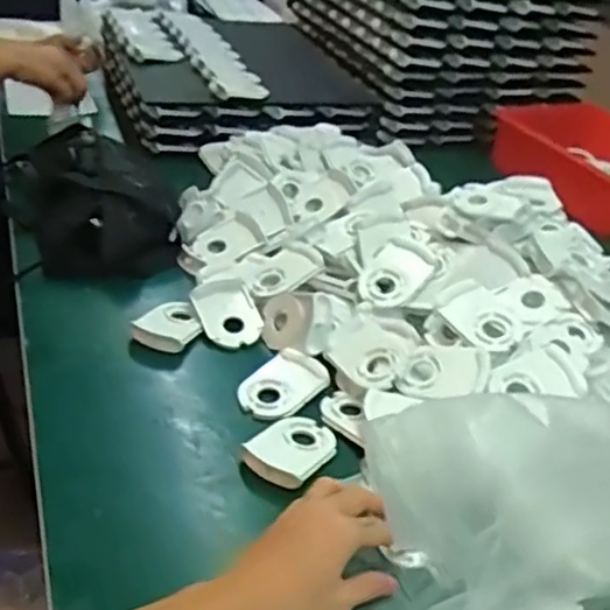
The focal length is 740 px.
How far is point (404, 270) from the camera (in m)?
0.74
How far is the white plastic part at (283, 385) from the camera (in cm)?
66.5
